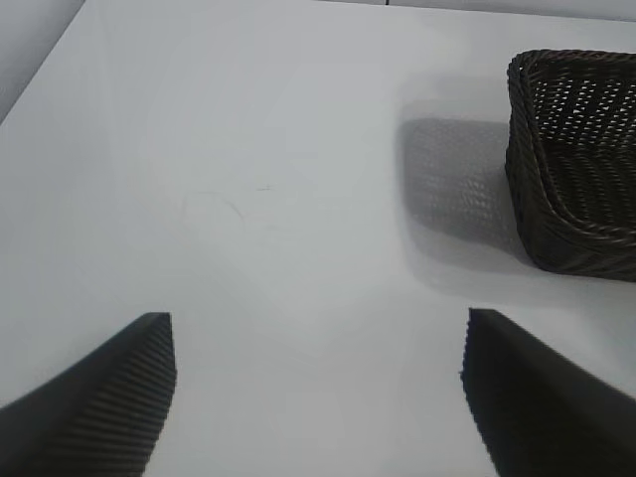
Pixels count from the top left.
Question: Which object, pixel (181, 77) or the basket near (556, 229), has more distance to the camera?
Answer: pixel (181, 77)

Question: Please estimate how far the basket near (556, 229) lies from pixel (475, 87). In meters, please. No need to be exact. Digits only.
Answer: 0.26

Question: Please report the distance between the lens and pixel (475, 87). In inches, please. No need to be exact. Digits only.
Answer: 22

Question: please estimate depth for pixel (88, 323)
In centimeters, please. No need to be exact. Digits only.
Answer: 37

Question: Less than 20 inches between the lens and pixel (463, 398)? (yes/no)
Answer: yes

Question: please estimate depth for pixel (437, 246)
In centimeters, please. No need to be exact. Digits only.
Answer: 43

